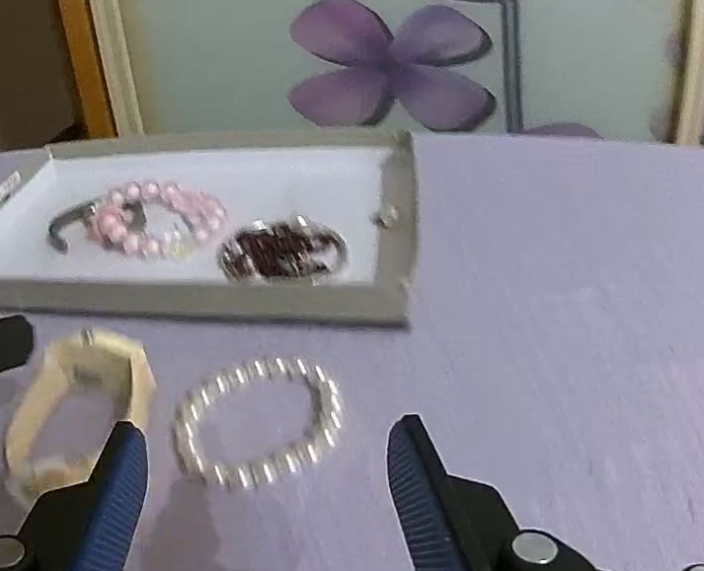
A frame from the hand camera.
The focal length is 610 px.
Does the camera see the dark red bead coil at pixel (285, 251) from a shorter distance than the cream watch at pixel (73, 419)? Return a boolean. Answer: False
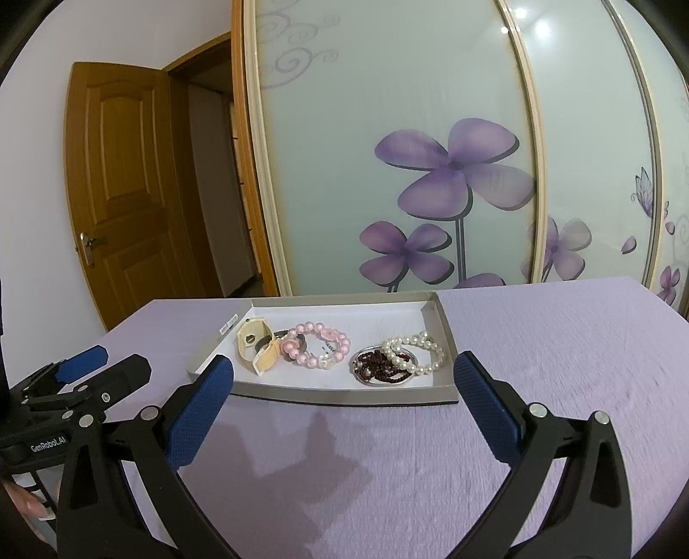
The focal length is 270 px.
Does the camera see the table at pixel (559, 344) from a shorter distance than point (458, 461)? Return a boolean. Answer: False
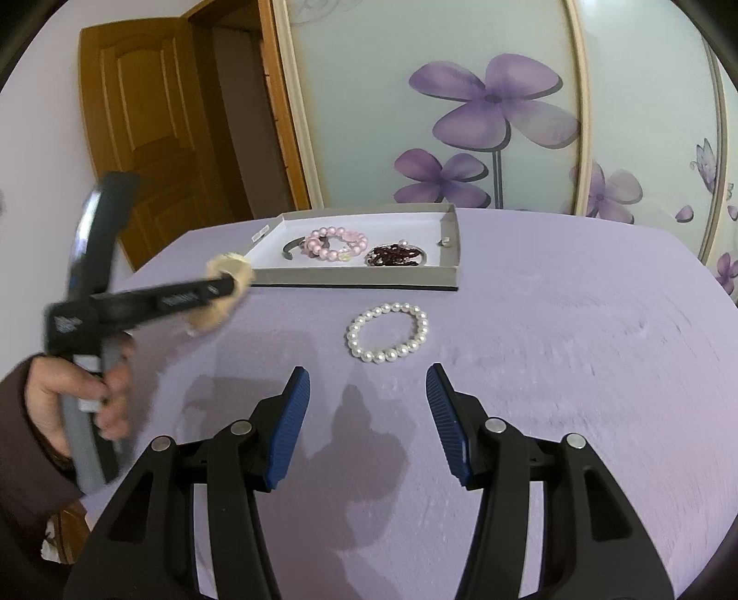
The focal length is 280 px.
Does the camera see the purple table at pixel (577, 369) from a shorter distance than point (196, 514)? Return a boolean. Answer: False
